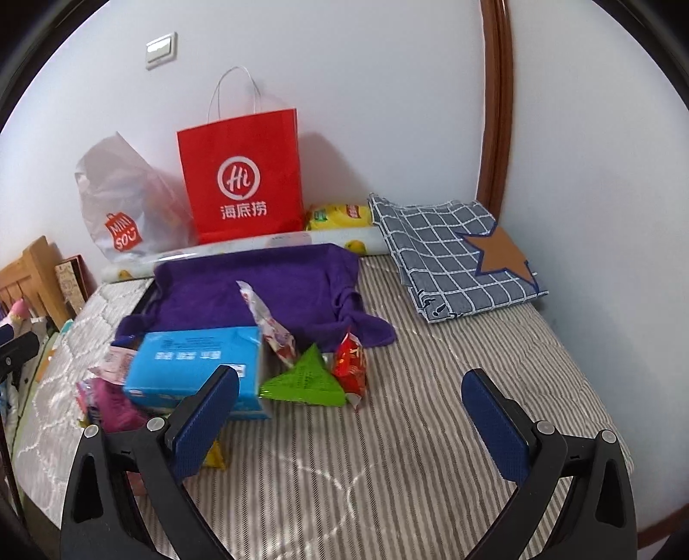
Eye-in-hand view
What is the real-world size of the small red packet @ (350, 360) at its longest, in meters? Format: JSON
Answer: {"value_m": 0.069}
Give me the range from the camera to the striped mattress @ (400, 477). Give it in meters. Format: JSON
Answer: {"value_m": 0.188}
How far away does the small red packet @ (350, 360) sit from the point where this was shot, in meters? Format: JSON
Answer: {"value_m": 0.230}
